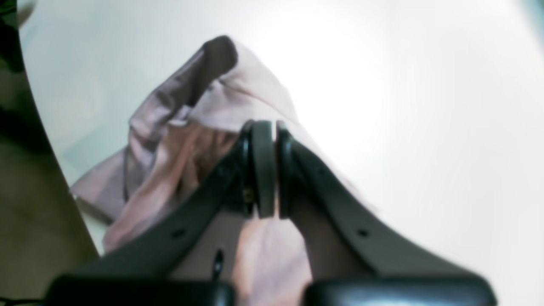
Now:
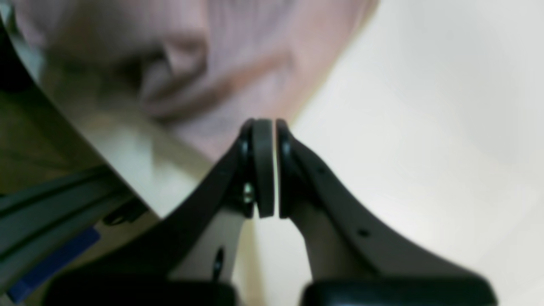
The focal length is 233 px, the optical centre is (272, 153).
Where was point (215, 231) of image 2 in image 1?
on the gripper
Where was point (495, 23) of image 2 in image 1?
[455, 233]
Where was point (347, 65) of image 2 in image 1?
hidden
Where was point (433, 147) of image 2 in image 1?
out of view
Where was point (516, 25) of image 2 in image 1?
[472, 235]
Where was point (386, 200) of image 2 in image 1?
out of view
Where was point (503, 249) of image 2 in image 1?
out of view
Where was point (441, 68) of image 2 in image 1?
hidden
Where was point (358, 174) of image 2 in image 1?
out of view
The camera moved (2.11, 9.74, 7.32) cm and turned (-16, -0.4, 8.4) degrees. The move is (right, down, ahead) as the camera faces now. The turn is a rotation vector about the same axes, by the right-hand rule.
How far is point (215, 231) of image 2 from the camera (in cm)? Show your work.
Match in image 1: it moves with the camera, so can't triangulate
Estimated depth ≈ 6.5 cm
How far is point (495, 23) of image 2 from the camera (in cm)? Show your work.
Match in image 1: (455, 233)
Lens distortion: small
Corrected for the turn = (455, 233) rotated by (16, 0.4, -8.4) degrees = (455, 139)
Disparity in y = 139 − 23 = 116 px
Pixels from centre = 139 − 153 = -14 px
Depth = (focal length × move down − pixels from centre × move ahead) / disparity = (233 × 9.74 − (-14) × 7.32) / 116 = (2269.42 − (-102.48)) / 116 = 2371.9 / 116 = 20.4 cm
